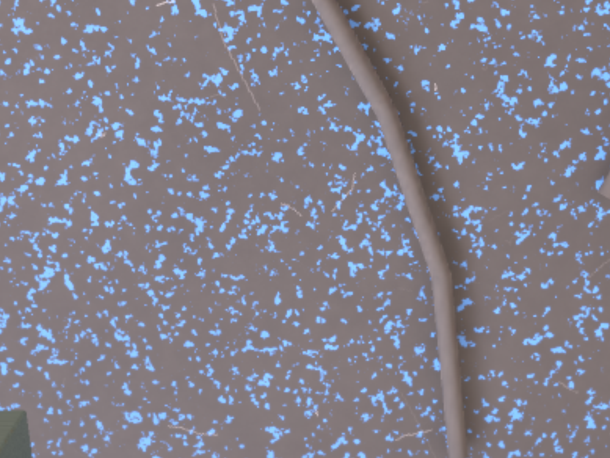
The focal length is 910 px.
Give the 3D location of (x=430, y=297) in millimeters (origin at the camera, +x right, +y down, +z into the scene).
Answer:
(32, 17, 229)

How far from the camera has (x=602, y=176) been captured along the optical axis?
22.1 cm

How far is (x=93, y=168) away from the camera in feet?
0.724

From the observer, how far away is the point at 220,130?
0.715 ft

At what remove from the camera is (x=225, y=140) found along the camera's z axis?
219mm

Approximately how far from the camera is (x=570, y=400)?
23.7 centimetres

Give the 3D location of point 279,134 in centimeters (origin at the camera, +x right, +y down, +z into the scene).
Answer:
(-0.6, -2.3, 21.8)

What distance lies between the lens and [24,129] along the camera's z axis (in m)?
0.218

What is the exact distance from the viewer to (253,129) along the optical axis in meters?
0.218

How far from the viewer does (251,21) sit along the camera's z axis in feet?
0.692

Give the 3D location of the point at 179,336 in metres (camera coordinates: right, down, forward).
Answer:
(-0.032, 0.027, 0.232)

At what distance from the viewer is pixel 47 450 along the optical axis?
0.241 meters
